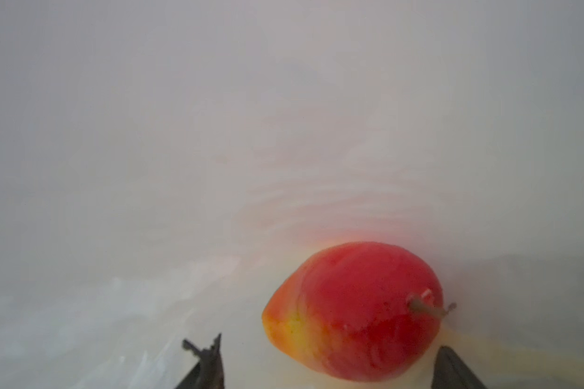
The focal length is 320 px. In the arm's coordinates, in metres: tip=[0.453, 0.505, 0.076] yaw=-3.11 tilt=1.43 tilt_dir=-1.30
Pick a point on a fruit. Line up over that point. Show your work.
Fruit: pixel (353, 310)
Where the gripper would land: (372, 375)
Gap right in the picture ≈ 0.006 m (measured parallel to the ground, though from here the point appears left of the landing spot)
Gap up in the picture ≈ 0.016 m
Picture right, in the arm's axes = (cos(yaw), sin(yaw)) = (cos(-3.11), sin(-3.11)) = (-1.000, -0.032)
Picture up, in the arm's axes = (-sin(yaw), cos(yaw)) = (0.032, -1.000)
Move = gap right × picture right + gap up × picture up = 0.006 × (-1.000, -0.032) + 0.016 × (0.032, -1.000) = (-0.005, -0.016) m
New position = tip + move = (0.453, 0.505) + (-0.005, -0.016) = (0.448, 0.489) m
Distance to move = √((-0.005)² + (-0.016)²) = 0.017 m
Lined up before the move (within 0.02 m)? 0.017 < 0.02, so yes
